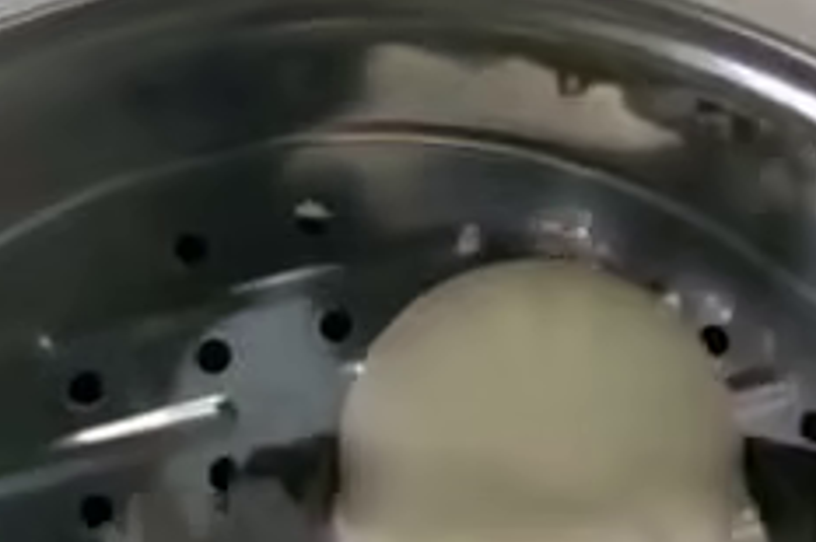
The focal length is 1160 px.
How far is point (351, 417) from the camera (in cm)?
23.5
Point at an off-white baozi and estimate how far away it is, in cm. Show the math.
Position in the image: (530, 417)
Edge pixels: (341, 414), (737, 414)
Apparent size = 737 - 341 = 396 px
True size: about 7.9 cm
Distance = focal length * true size / apparent size = 1160 * 7.9 / 396 = 23.1 cm
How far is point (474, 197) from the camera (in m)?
0.236
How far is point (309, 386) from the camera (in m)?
0.225
